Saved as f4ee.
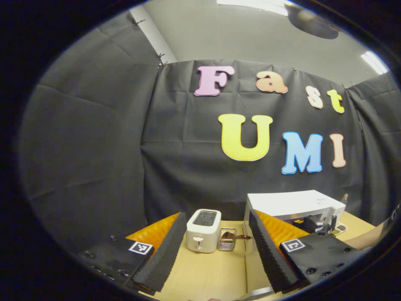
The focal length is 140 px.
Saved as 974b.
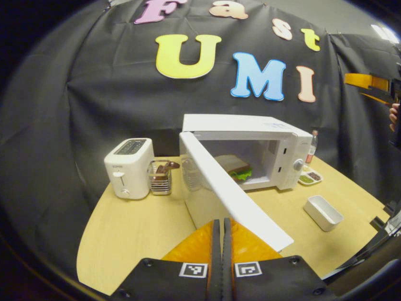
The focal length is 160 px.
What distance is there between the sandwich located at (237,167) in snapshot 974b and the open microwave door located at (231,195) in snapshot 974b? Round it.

roughly 44 cm

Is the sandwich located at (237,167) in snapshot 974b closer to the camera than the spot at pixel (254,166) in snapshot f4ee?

yes

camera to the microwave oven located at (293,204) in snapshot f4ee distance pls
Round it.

roughly 42 cm

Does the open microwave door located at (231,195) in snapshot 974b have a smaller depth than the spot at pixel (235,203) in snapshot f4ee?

yes

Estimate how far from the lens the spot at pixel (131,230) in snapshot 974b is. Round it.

roughly 37 cm

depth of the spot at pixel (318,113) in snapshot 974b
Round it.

roughly 86 cm

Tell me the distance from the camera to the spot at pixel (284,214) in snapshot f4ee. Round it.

roughly 35 cm

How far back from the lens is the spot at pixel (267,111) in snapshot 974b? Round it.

roughly 86 cm

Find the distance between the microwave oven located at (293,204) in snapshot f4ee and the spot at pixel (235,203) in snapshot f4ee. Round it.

roughly 40 cm

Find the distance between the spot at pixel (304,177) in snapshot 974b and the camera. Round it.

roughly 60 cm

